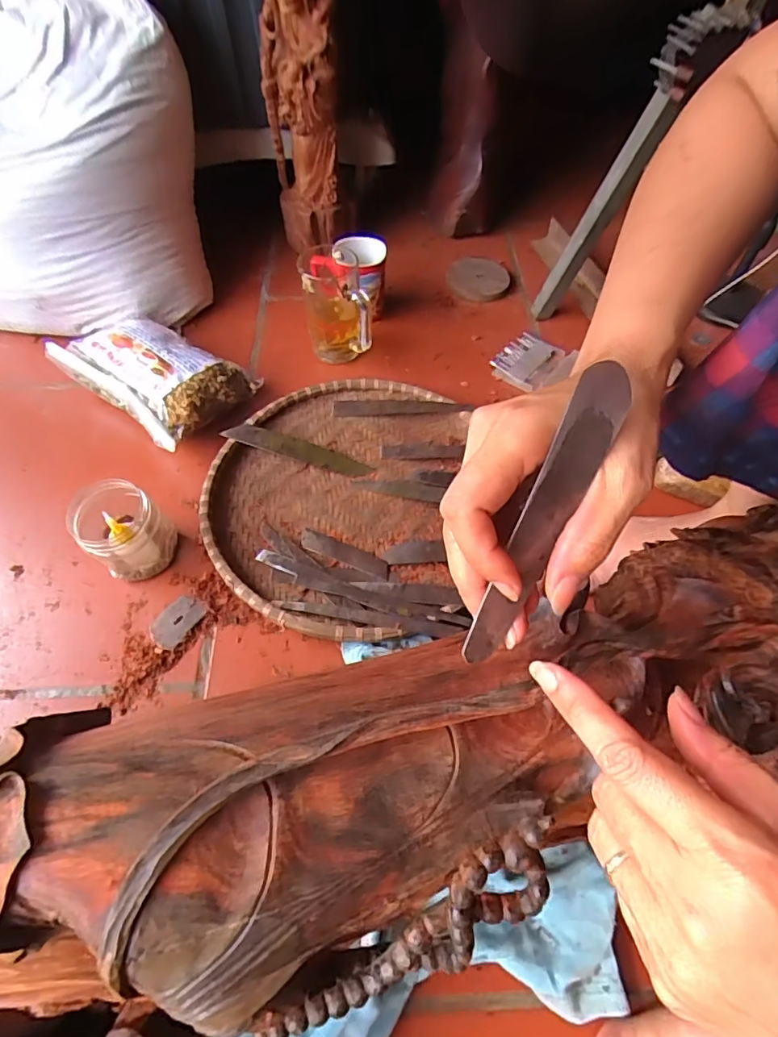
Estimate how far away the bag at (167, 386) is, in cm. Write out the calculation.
Edge pixels: (45, 345), (261, 383)
Real size ≈ 27.7 cm
Size in the image = √((261 - 45)² + (383 - 345)²) = 219 px
Focal length ≈ 510 px
Distance from the camera = focal length × real size / size in the image = 510 × 27.7 / 219 = 64.5 cm
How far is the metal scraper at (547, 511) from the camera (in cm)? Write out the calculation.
Edge pixels: (617, 364), (485, 659)
Real size ≈ 13.2 cm
Size in the image = √((617 - 485)² + (659 - 364)²) = 323 px
Distance from the camera = focal length × real size / size in the image = 510 × 13.2 / 323 = 20.8 cm
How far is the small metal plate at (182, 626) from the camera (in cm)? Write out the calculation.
Edge pixels: (199, 599), (157, 648)
Real size ≈ 6.3 cm
Size in the image = √((199 - 157)² + (648 - 599)²) = 65 px
Distance from the camera = focal length × real size / size in the image = 510 × 6.3 / 65 = 49.4 cm
